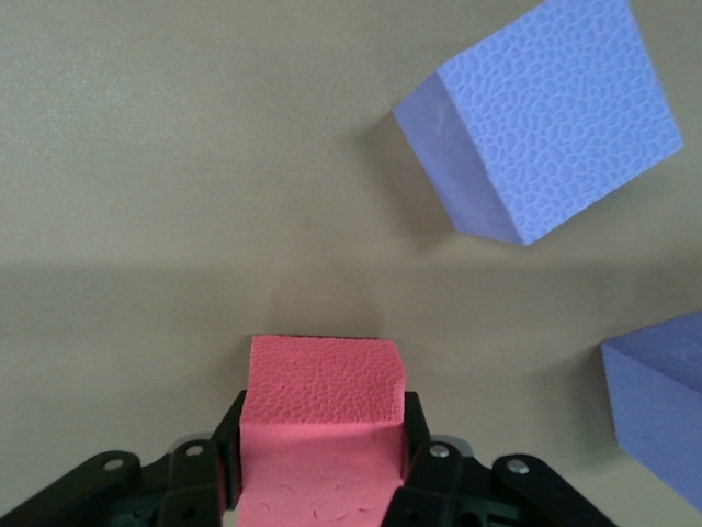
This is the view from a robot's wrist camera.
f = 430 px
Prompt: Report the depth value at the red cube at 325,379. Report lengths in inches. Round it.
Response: The camera is 6 inches from the red cube at 325,379.

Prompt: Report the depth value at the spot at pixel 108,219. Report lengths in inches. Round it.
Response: The camera is 7 inches from the spot at pixel 108,219.

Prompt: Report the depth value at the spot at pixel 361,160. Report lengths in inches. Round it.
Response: The camera is 7 inches from the spot at pixel 361,160.

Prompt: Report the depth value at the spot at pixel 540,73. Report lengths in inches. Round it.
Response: The camera is 5 inches from the spot at pixel 540,73.

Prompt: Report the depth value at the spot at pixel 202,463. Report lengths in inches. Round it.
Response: The camera is 4 inches from the spot at pixel 202,463.

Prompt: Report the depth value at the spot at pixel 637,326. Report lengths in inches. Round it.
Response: The camera is 8 inches from the spot at pixel 637,326.

